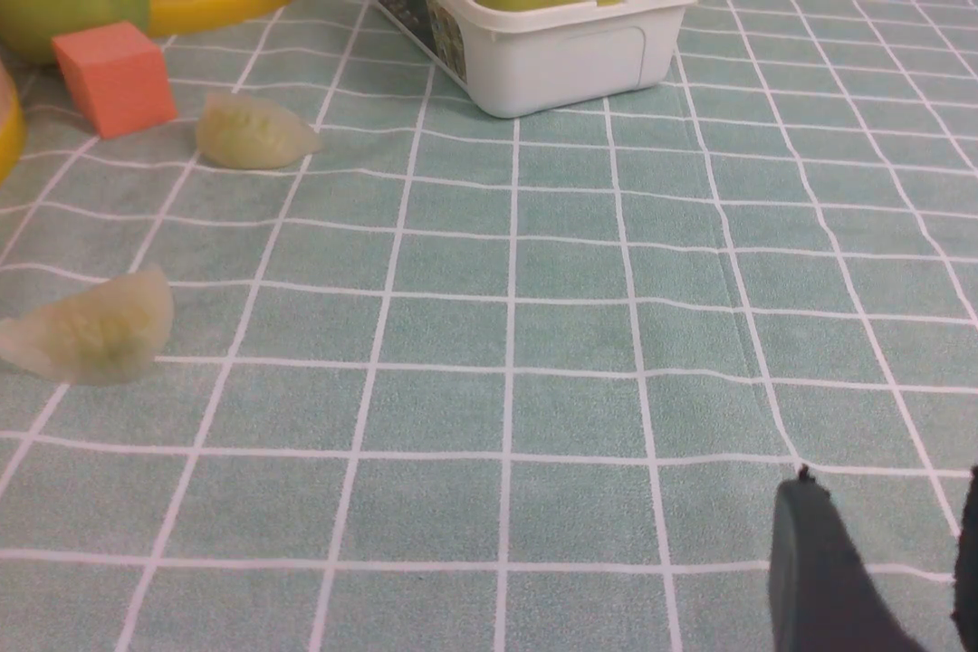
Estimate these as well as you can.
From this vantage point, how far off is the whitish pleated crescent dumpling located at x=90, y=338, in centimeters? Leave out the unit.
27.0
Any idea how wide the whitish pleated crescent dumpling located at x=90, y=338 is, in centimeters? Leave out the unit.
3.1
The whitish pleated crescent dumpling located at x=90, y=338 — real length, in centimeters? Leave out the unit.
5.4
